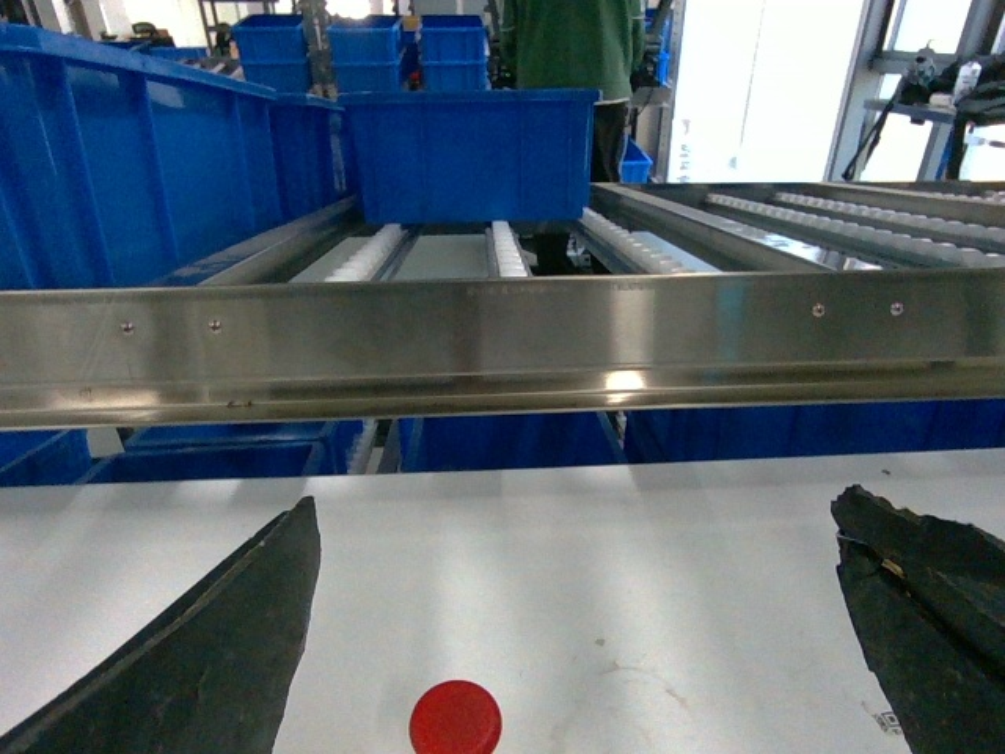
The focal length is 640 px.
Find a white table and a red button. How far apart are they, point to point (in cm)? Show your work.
White table: at (628, 550), depth ≈ 44.2 cm
Red button: at (457, 718), depth ≈ 26.1 cm
Offset across the image ≈ 10.5 cm
Depth offset = 44.2 - 26.1 = 18.1 cm
Distance = sqrt(offset across the image^2 + depth offset^2) = sqrt(10.5^2 + 18.1^2) = 20.9 cm
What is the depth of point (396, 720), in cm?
33.4
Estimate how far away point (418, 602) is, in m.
0.403
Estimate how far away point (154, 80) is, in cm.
48.7
